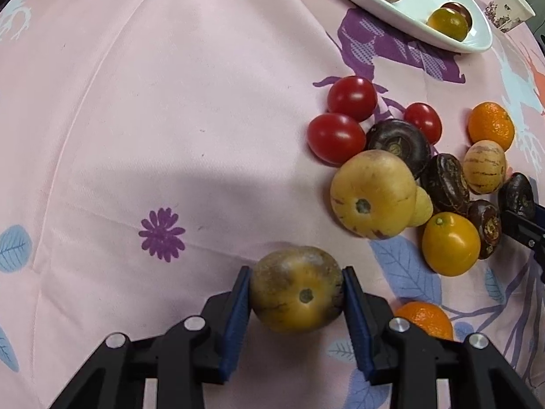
Straight-line distance, the small orange at (425, 318) to the yellow-brown striped fruit at (297, 295): 0.08 metres.
The width of the yellow-brown striped fruit at (297, 295) is 0.04 metres.
Along the camera's viewing axis, the yellow-brown striped fruit at (297, 295) is 0.10 metres out.
From the lens, the small orange at (425, 318) is about 0.12 metres away.
The estimated depth of the pink tablecloth at (119, 144) from the camera is 0.13 metres.
